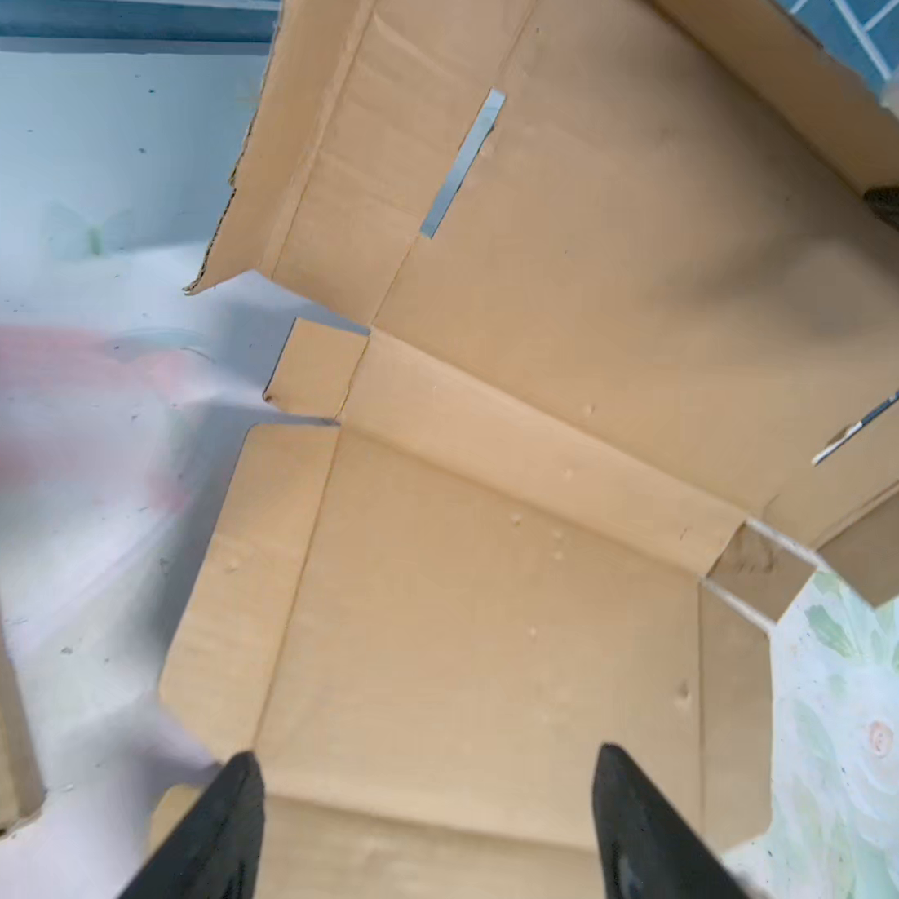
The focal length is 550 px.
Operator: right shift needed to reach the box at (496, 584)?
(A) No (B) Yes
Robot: (B)
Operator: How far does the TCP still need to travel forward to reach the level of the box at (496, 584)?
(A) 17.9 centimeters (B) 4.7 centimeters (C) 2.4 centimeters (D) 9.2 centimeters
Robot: (A)
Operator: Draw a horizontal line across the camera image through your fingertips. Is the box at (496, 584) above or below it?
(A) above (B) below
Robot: (A)
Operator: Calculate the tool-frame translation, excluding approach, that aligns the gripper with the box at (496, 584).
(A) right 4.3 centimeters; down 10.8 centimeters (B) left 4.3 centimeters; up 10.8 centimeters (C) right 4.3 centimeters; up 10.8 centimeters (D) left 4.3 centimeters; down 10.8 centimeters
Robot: (A)
